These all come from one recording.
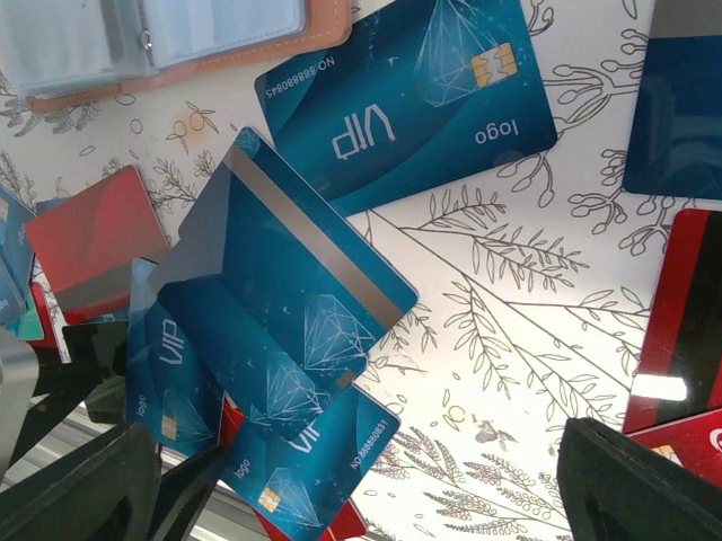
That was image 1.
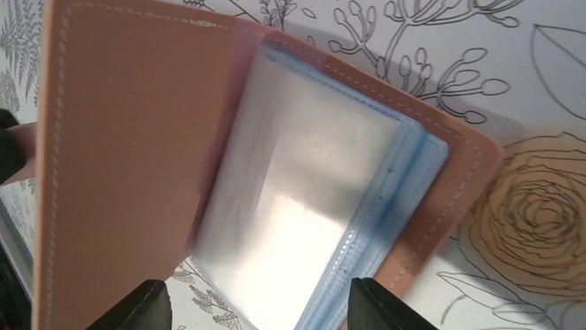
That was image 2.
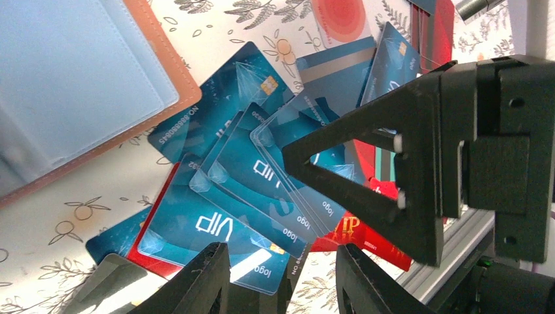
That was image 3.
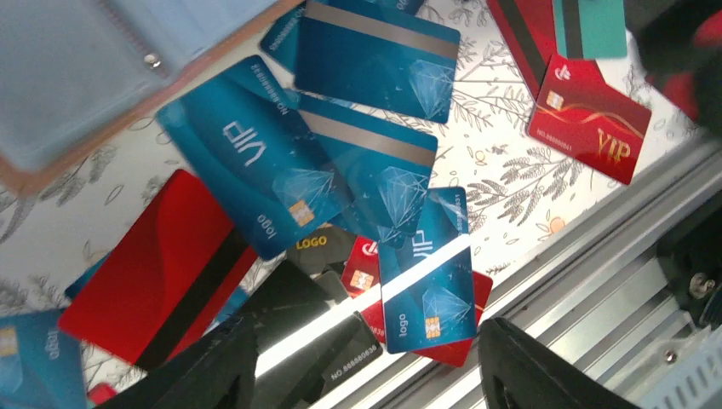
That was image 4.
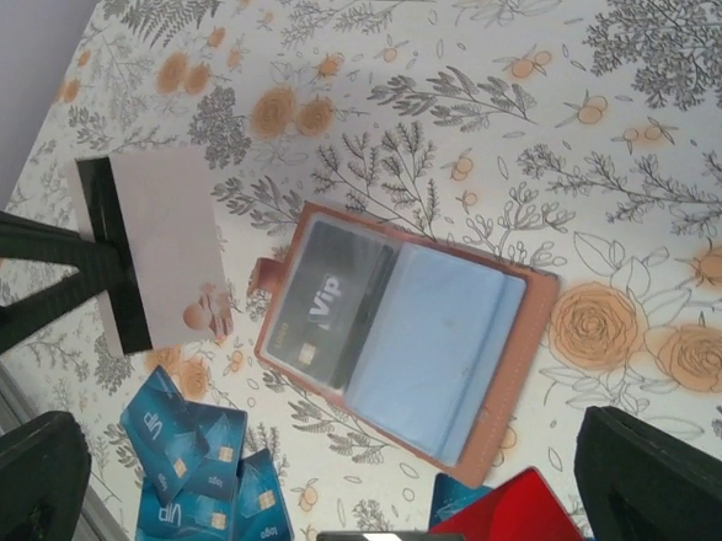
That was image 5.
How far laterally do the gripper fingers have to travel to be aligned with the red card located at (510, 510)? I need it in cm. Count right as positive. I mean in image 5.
7.8
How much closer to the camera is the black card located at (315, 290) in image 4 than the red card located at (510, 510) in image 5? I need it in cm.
5.1
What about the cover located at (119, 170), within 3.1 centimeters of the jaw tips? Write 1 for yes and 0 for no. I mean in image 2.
0
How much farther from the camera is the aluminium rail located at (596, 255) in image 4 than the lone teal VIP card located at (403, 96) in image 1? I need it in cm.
8.9
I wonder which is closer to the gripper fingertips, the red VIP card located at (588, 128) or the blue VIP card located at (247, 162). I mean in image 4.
blue VIP card
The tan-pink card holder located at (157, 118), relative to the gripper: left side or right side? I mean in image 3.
left
